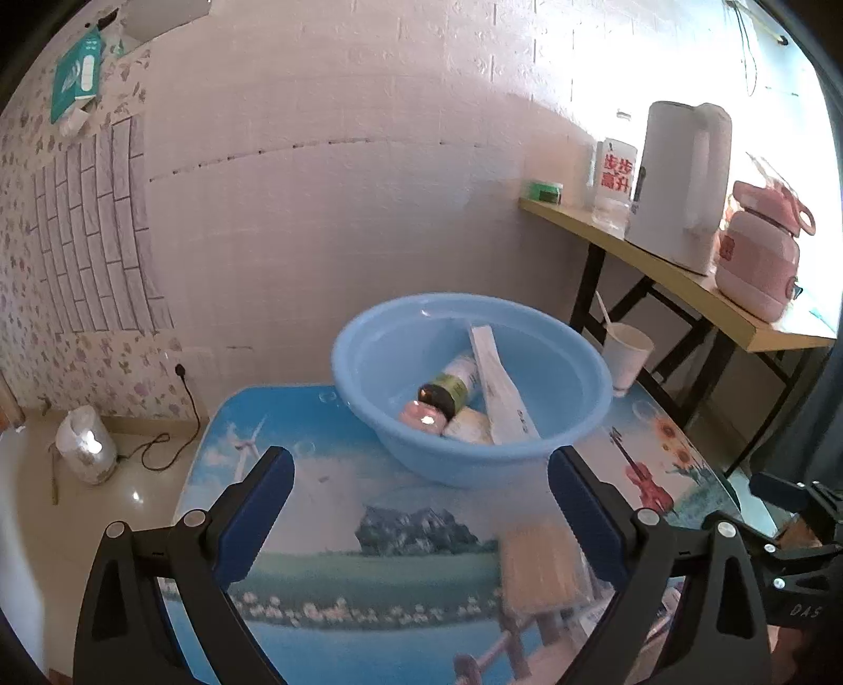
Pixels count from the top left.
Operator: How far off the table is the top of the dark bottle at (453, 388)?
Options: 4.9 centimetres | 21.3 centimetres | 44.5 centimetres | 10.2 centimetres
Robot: 4.9 centimetres
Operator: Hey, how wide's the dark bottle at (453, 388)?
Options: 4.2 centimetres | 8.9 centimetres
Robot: 4.2 centimetres
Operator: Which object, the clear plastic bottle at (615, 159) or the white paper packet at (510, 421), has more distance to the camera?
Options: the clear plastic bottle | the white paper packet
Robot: the clear plastic bottle
